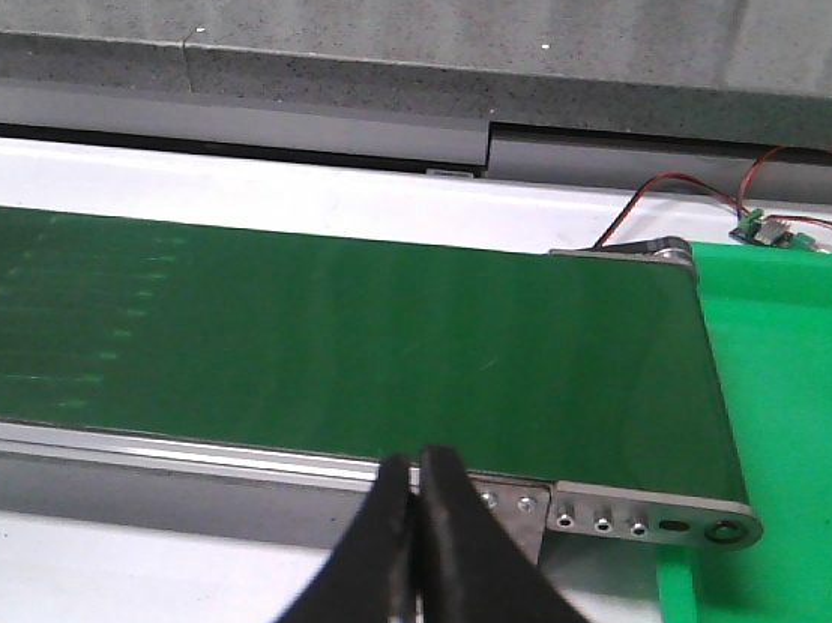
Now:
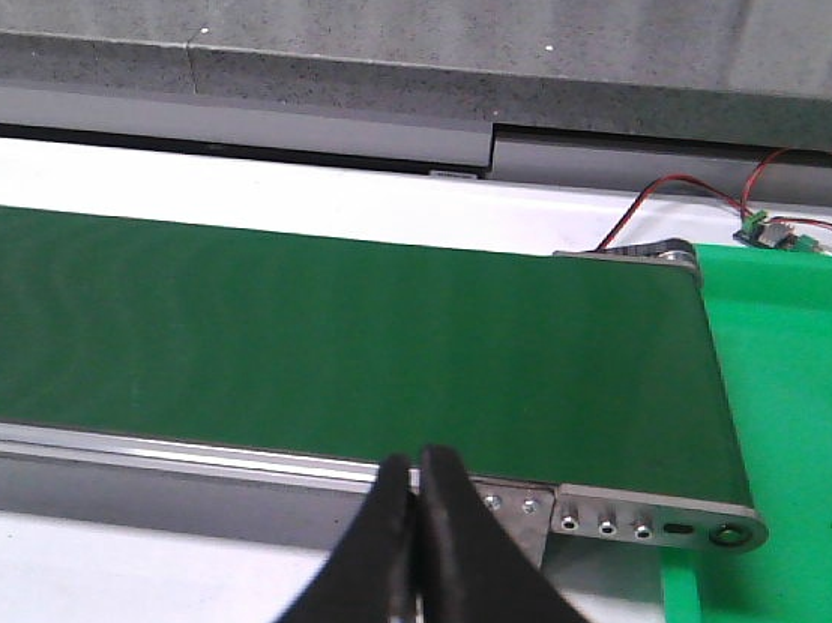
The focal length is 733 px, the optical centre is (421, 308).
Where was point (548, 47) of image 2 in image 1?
[545, 45]
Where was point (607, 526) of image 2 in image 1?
[603, 523]
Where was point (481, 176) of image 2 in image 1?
[478, 174]
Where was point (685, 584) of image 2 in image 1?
[681, 582]
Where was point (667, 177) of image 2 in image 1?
[663, 176]
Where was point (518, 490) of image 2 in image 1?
[514, 487]
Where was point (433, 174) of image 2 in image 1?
[429, 173]
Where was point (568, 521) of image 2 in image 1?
[564, 519]
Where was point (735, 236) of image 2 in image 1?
[731, 234]
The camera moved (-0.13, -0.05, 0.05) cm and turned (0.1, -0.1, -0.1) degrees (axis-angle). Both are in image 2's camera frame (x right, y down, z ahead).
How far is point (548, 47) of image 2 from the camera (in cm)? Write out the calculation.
Match in image 1: (545, 45)
Lens distortion: small
With the camera's turn undone = (545, 45) rotated by (-0.1, 0.1, 0.1) degrees = (547, 47)
Disparity in x = 547 − 548 = -1 px, too small to triangulate
Estimated depth ≈ 50.1 cm
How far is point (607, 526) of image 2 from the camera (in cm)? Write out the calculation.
Match in image 1: (603, 523)
Lens distortion: small
With the camera's turn undone = (603, 523) rotated by (-0.1, 0.1, 0.1) degrees = (604, 525)
Disparity in x = 604 − 607 = -3 px, too small to triangulate
Estimated depth ≈ 29.2 cm
